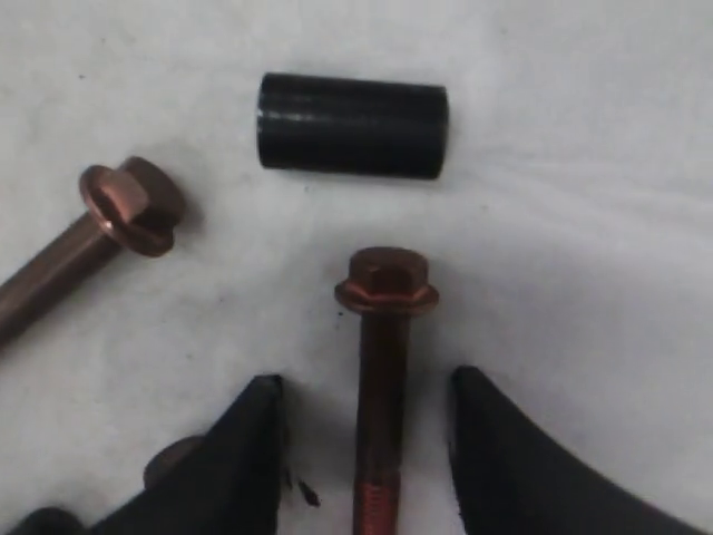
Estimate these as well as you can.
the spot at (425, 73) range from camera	111 millimeters.
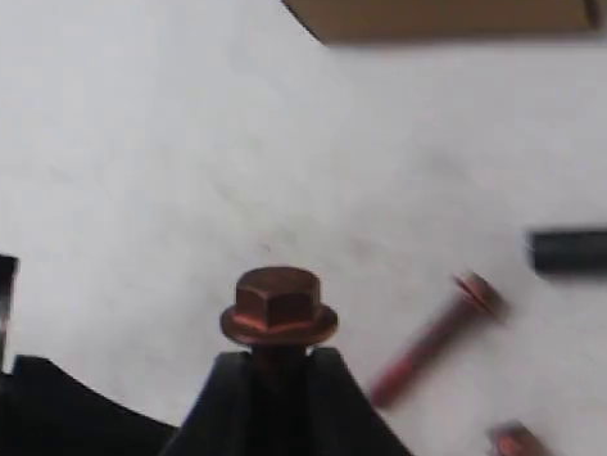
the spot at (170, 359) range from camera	389 millimeters.
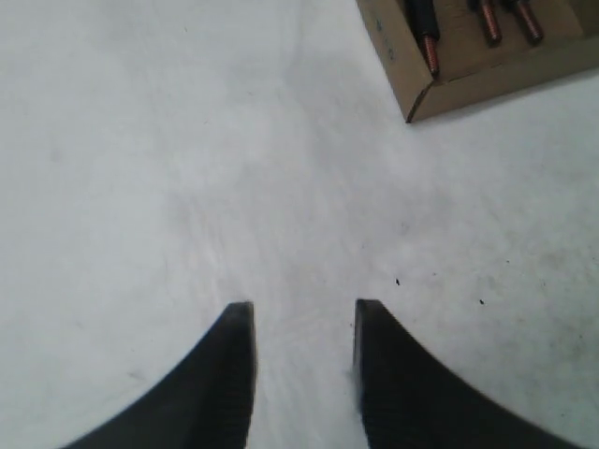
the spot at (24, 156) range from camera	302 millimeters.
